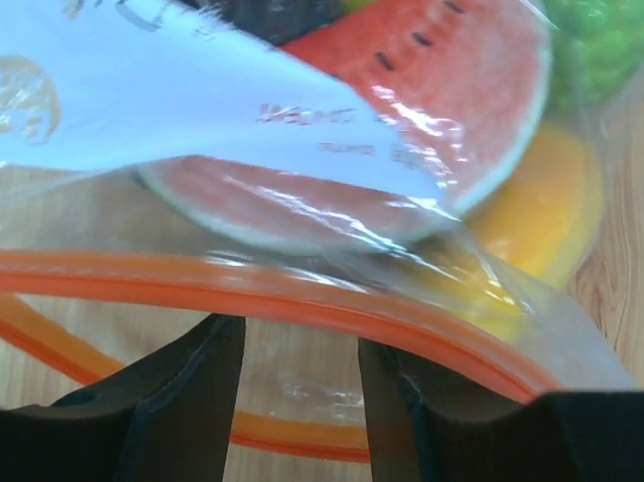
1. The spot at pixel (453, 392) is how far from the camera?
7.8 cm
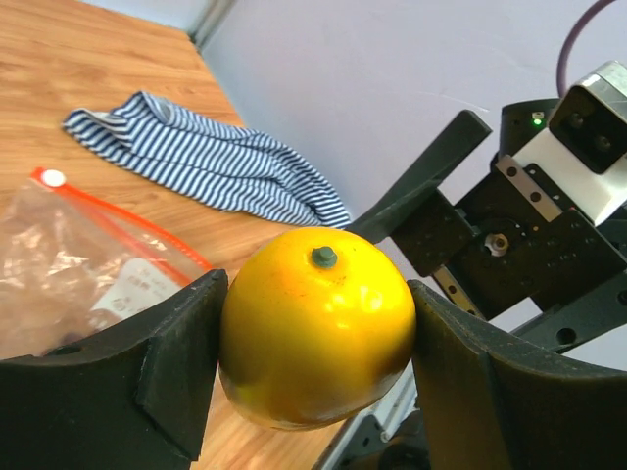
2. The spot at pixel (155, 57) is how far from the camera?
61.6 cm
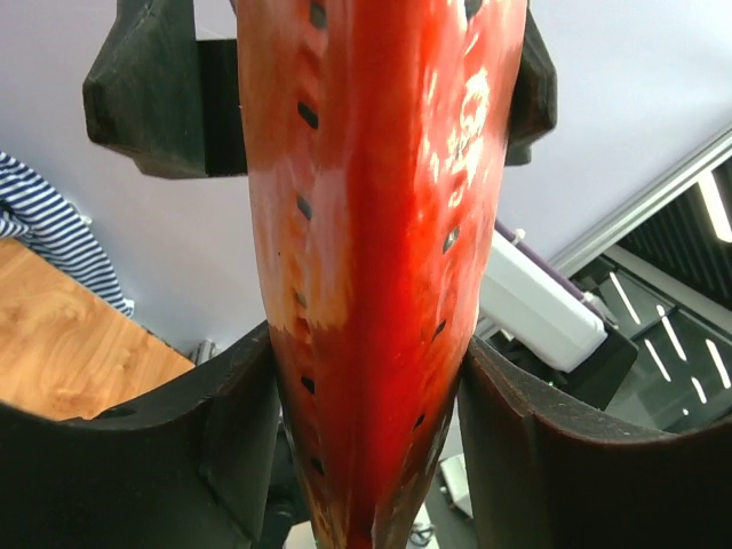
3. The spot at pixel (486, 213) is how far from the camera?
9.1 cm
